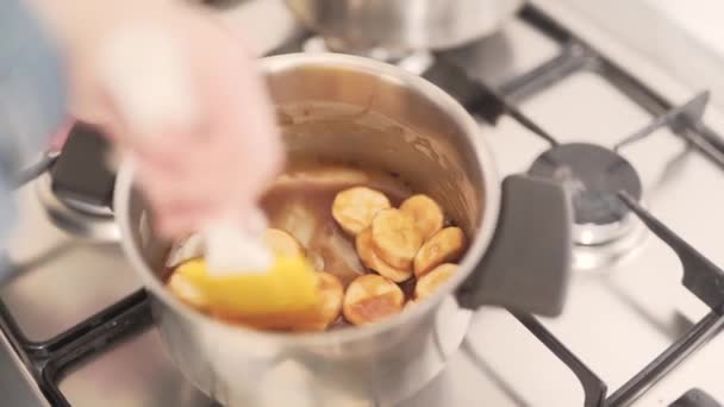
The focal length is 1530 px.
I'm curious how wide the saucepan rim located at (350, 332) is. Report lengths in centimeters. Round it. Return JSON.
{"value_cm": 19}
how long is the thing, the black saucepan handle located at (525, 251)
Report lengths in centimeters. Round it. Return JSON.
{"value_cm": 7}
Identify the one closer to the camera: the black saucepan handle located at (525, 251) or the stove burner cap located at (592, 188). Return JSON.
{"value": "black saucepan handle"}
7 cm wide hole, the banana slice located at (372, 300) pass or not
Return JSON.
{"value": true}
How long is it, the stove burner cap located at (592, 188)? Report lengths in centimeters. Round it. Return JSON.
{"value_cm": 6}
